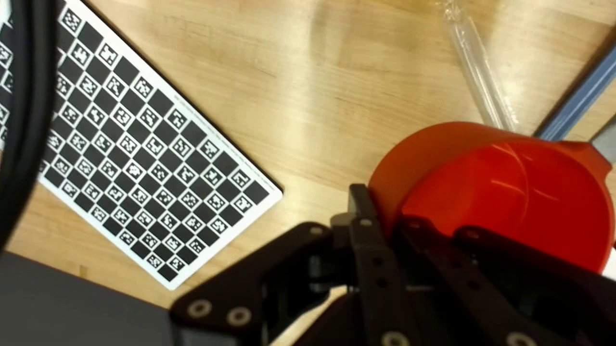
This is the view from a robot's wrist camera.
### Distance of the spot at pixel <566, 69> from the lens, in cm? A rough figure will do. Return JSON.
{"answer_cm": 26}

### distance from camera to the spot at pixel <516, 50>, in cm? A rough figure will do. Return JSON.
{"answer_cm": 26}

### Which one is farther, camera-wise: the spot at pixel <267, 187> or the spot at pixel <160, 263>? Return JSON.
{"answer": "spot at pixel <160, 263>"}

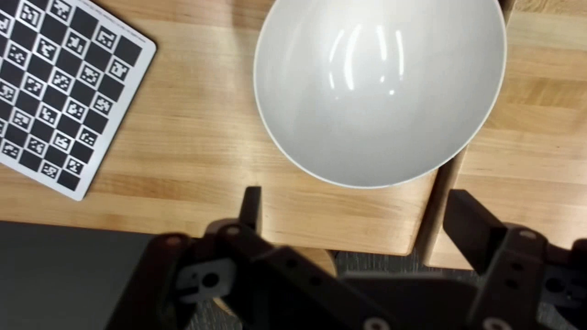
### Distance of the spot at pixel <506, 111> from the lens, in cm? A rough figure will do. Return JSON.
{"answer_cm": 32}

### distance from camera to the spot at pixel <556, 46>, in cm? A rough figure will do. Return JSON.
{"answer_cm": 30}

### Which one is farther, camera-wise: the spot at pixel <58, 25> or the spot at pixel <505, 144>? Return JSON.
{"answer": "spot at pixel <505, 144>"}

